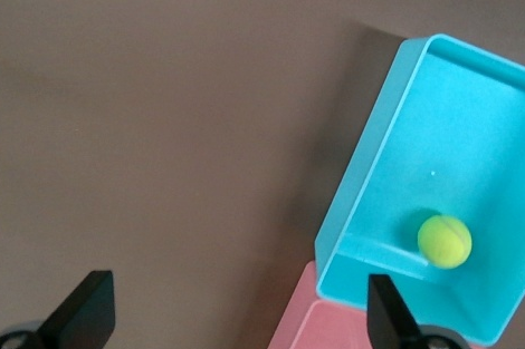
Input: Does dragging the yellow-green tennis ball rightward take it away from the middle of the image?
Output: Yes.
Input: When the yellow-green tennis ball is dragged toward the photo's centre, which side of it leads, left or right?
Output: Left.
